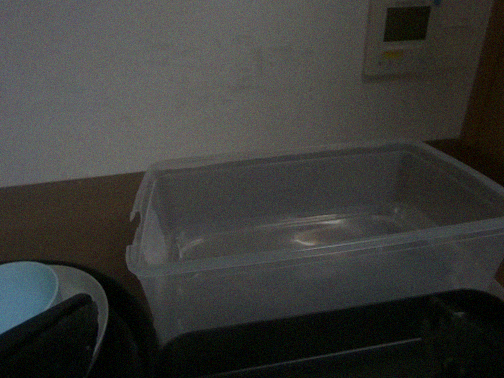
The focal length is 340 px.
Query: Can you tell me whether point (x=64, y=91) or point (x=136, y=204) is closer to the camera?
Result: Point (x=136, y=204).
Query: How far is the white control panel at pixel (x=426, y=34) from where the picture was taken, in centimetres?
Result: 59.1 cm.
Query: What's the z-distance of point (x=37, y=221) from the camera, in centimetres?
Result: 47.9 cm.
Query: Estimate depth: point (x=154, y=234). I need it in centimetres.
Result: 31.2 cm.
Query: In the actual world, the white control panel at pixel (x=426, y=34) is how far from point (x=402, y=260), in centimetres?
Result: 51.0 cm.
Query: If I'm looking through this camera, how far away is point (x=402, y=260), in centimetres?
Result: 25.1 cm.
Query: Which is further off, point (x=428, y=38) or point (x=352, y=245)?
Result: Point (x=428, y=38).
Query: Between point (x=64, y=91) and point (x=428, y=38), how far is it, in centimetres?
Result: 62.0 cm.
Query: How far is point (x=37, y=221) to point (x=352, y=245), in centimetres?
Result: 44.4 cm.
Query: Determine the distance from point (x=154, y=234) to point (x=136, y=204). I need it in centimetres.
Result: 3.4 cm.
